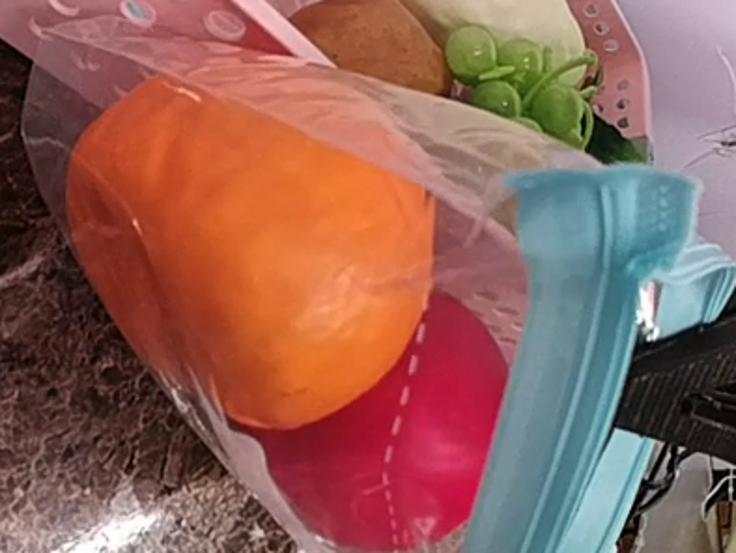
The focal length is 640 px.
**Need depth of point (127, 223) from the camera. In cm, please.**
10.6 centimeters

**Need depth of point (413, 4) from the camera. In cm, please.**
25.2 centimeters

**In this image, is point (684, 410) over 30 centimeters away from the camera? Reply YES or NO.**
NO

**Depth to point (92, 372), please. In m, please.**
0.168 meters

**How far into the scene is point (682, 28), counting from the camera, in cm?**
57.2 centimeters

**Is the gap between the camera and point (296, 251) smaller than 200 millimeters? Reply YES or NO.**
YES

